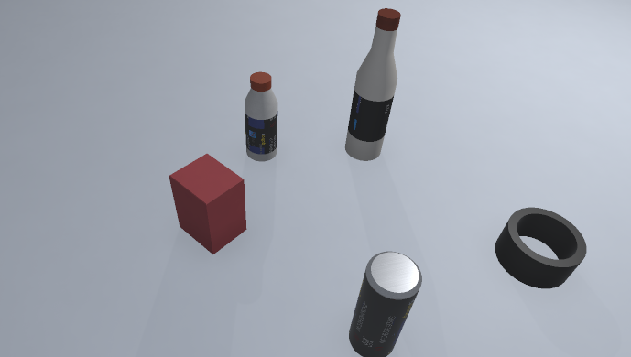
distance from camera to the surface at (234, 179): 0.542 m
the bottle @ (374, 91) depth value: 0.641 m
the bottle @ (374, 91) → the box @ (210, 202) length: 0.282 m
estimated depth of the can @ (384, 304): 0.411 m
camera-nearest of the surface at (364, 308) and the box @ (210, 202): the surface at (364, 308)
